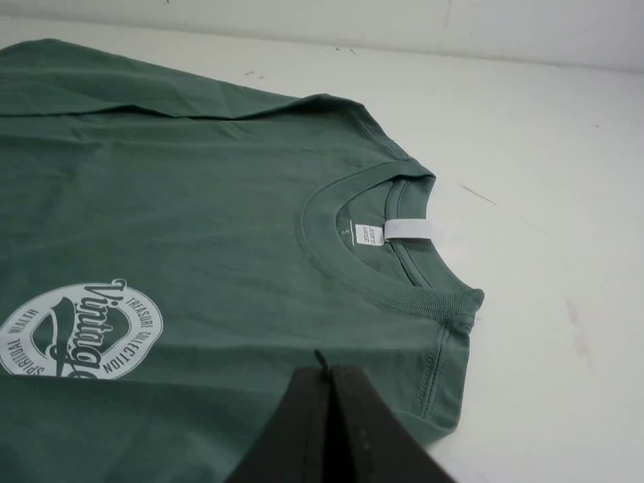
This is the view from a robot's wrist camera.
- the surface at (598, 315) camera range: 14.9 inches
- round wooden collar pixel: not found
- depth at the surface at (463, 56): 30.7 inches
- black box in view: nope
